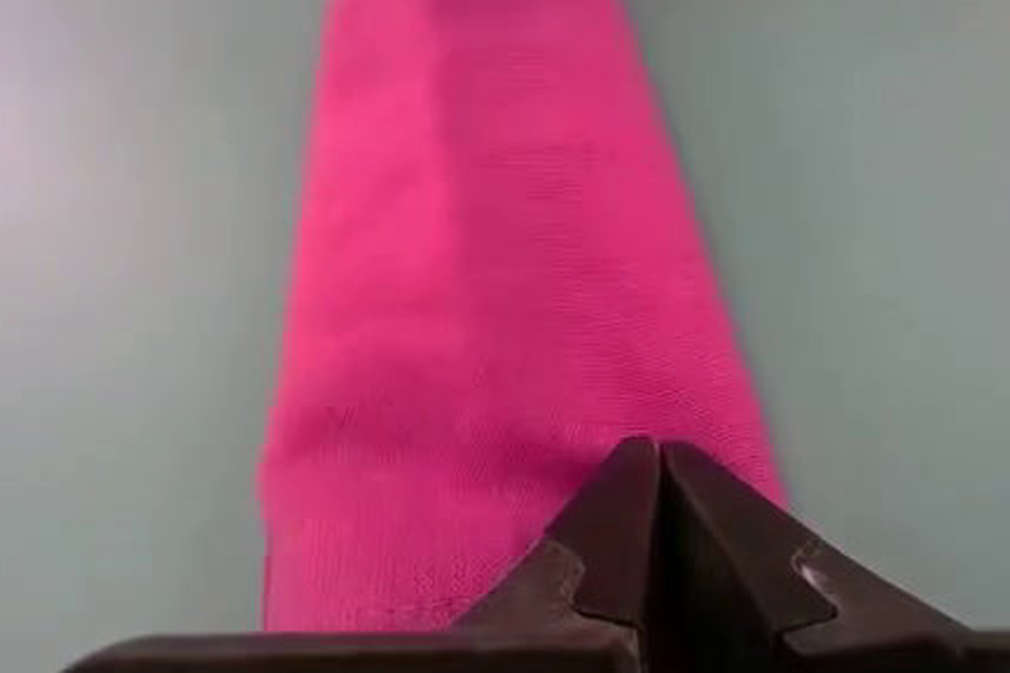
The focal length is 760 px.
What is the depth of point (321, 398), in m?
0.120
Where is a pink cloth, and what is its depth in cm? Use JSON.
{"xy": [513, 332], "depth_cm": 11.8}
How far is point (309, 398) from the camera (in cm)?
12.1
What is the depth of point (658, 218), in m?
0.128
